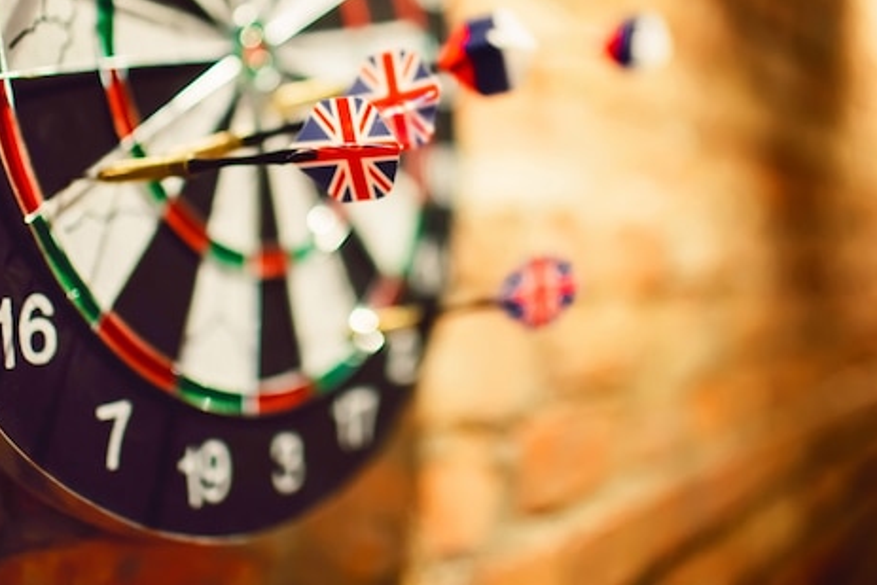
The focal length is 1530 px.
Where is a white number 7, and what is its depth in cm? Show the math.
Position in the image: (116, 430)
Opposite edges: (112, 472), (118, 400)
Apparent span = sqrt((118 - 112)^2 + (472 - 400)^2) = 72 px
True span: about 3.2 cm
Distance = focal length * true span / apparent span = 1530 * 3.2 / 72 = 68.0 cm
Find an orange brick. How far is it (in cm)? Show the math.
Position in the image: (459, 498)
Opposite edges: (444, 557), (474, 438)
Apparent span = sqrt((474 - 444)^2 + (557 - 438)^2) = 123 px
True span: about 7.5 cm
Distance = focal length * true span / apparent span = 1530 * 7.5 / 123 = 93.3 cm
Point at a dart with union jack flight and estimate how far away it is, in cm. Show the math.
Position in the image: (315, 150)
Opposite edges: (95, 177), (398, 146)
Apparent span = sqrt((398 - 95)^2 + (177 - 146)^2) = 305 px
True span: about 11.7 cm
Distance = focal length * true span / apparent span = 1530 * 11.7 / 305 = 58.7 cm
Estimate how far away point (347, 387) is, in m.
0.801
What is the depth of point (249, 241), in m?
0.749
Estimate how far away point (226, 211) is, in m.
0.735
